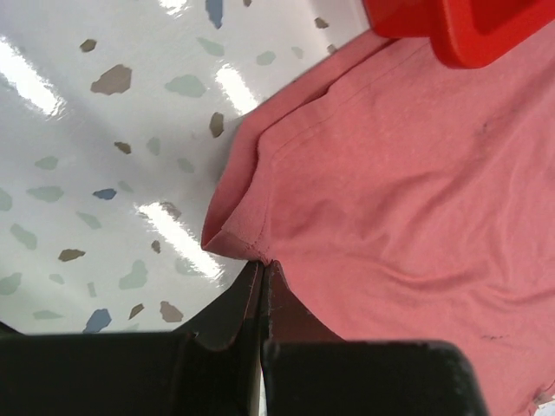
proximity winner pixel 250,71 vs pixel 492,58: pixel 492,58
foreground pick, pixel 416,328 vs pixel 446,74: pixel 446,74
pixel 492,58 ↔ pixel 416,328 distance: 25.8 centimetres
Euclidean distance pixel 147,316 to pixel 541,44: 35.0 centimetres
